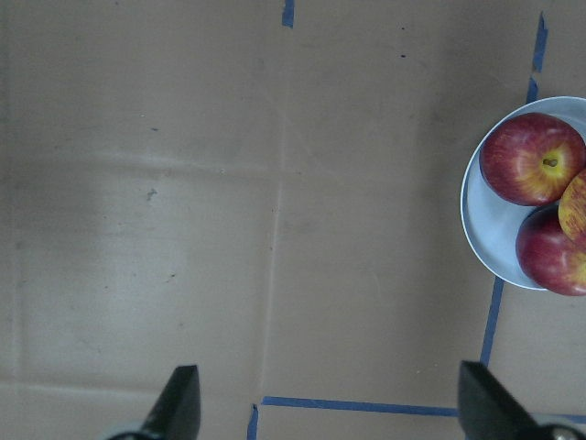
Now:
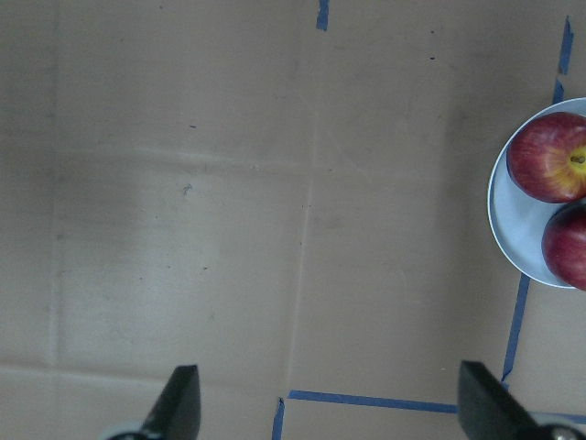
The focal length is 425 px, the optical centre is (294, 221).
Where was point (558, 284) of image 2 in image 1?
[532, 286]
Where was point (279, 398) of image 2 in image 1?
[253, 404]
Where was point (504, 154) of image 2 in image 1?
[477, 155]
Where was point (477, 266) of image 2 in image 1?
[451, 268]
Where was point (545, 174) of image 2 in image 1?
[517, 178]
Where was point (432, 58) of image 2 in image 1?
[403, 55]
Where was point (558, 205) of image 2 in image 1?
[532, 208]
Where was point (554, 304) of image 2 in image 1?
[528, 305]
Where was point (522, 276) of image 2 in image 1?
[496, 278]
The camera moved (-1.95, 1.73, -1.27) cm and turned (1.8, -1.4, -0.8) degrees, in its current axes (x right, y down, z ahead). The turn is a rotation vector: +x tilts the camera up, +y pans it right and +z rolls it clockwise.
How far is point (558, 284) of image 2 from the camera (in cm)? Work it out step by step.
Match in image 1: (532, 286)
Lens distortion: small
Corrected for the turn = (532, 286) rotated by (-1.8, 1.4, 0.8) degrees = (546, 304)
Disparity in y = 304 - 284 = 20 px
Pixels from centre = 304 - 221 = 83 px
Depth = (focal length * move down - pixels from centre * move ahead) / disparity = (425 * 1.73 - 83 * (-1.27)) / 20 = (735.25 - (-105.41)) / 20 = 840.66 / 20 = 42.0 cm
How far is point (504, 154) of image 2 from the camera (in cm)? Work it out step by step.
Match in image 1: (477, 155)
Lens distortion: small
Corrected for the turn = (477, 155) rotated by (-1.8, 1.4, 0.8) degrees = (489, 171)
Disparity in y = 171 - 154 = 17 px
Pixels from centre = 171 - 221 = -50 px
Depth = (focal length * move down - pixels from centre * move ahead) / disparity = (425 * 1.73 - (-50) * (-1.27)) / 17 = (735.25 - 63.5) / 17 = 671.75 / 17 = 39.5 cm
